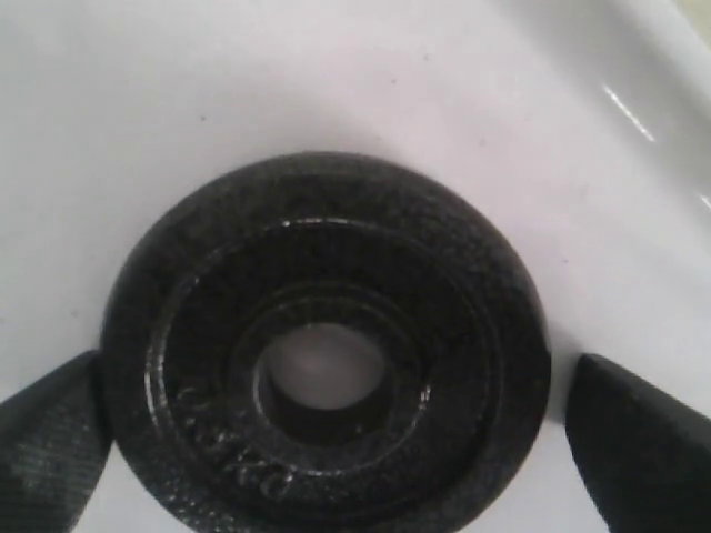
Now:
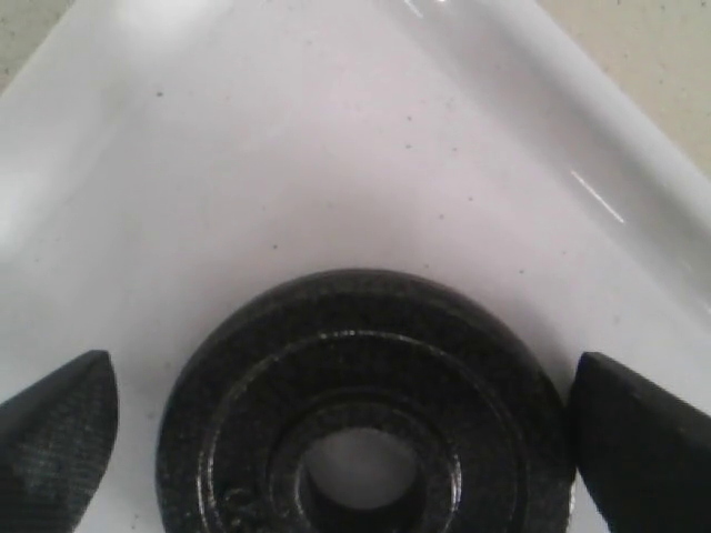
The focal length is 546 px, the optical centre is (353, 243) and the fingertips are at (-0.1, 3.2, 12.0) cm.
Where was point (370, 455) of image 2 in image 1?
[334, 352]
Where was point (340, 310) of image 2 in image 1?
[305, 195]
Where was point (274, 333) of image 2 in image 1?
[232, 219]
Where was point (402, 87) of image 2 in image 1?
out of view
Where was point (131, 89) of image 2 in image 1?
out of view
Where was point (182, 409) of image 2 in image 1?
[127, 302]
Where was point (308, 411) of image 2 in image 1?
[268, 305]
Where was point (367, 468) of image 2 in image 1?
[330, 365]
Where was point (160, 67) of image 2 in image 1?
out of view
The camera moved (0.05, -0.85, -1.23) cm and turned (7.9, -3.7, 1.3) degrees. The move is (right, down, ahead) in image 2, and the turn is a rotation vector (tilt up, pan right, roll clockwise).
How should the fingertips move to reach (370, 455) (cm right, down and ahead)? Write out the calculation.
In image 1: (334, 352)
Lens distortion: small, but the parallax is too slight for a reliable depth
Estimated depth ≈ 12.6 cm
Right of the camera = (x − centre x) × depth ÷ focal length = (370 − 353) × 12.6 ÷ 546 = 0.4 cm
Down from the camera = (y − centre y) × depth ÷ focal length = (455 − 243) × 12.6 ÷ 546 = 4.9 cm
From the fingertips = (right, down, depth) − fingertips = (0.4, 4.9, 12.6) − (-0.1, 3.2, 12.0) = (0.5, 1.7, 0.6) cm
If I closed now, would that point be between the fingertips? maybe
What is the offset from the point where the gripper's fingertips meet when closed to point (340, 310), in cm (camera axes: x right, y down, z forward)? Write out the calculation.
In image 1: (305, 195)
Lens distortion: small
Corrected for the turn = (305, 195) rotated by (-7.9, 3.7, -1.3) degrees = (340, 271)
Shift in y = 271 − 310 = -39 px
Pixels from centre = 271 − 243 = 28 px
Depth = (focal length × move down − pixels from centre × move ahead) ÷ shift = (546 × (-0.85) − 28 × (-1.23)) ÷ (-39) = (-464.1 − (-34.44)) ÷ (-39) = -429.66 ÷ (-39) = 11.0 cm
Right of the camera = (x − centre x) × depth ÷ focal length = (340 − 353) × 11.0 ÷ 546 = -0.3 cm
Down from the camera = (y − centre y) × depth ÷ focal length = (310 − 243) × 11.0 ÷ 546 = 1.3 cm
From the fingertips = (right, down, depth) − fingertips = (-0.3, 1.3, 11.0) − (-0.1, 3.2, 12.0) = (-0.2, -1.9, -1.0) cm
If I closed now, would that point be between the fingertips? no
